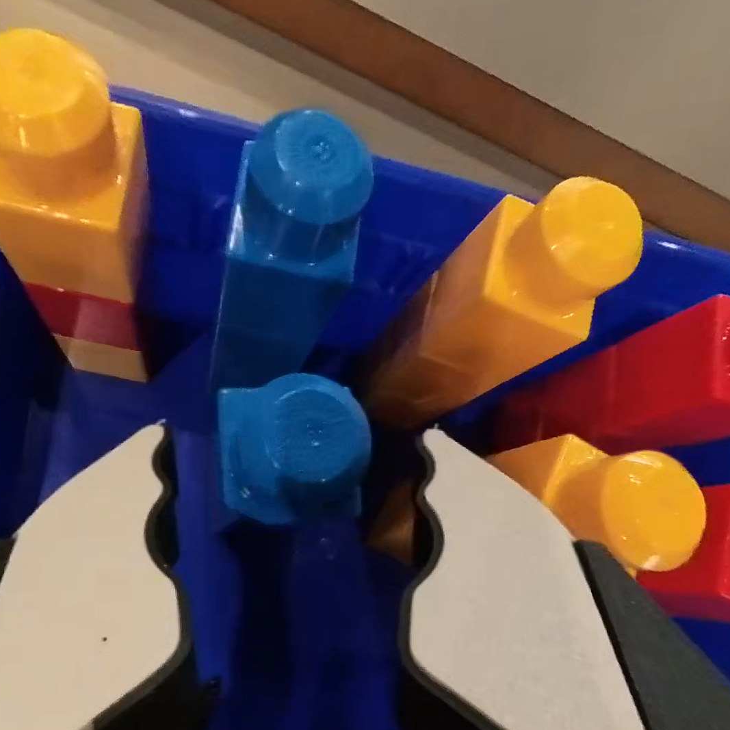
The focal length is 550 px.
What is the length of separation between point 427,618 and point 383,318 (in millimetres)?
168

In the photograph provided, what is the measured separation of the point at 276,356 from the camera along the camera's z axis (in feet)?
0.586

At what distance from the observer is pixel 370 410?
243 millimetres

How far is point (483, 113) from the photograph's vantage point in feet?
1.031

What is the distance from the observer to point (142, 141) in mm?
144

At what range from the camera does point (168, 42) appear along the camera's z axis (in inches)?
11.16

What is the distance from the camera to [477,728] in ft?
0.192

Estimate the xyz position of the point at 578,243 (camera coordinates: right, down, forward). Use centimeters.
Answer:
(4.7, -2.5, 13.9)

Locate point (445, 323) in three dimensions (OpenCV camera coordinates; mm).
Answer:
(22, -10, 170)

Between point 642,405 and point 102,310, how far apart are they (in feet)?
0.565

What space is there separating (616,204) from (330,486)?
0.307ft

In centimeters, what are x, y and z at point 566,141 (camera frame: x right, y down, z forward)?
(9.6, -10.4, 31.7)

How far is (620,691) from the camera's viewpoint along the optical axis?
0.064 m

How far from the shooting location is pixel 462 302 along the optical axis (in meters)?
0.162

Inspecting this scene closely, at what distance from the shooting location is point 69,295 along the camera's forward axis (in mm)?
158
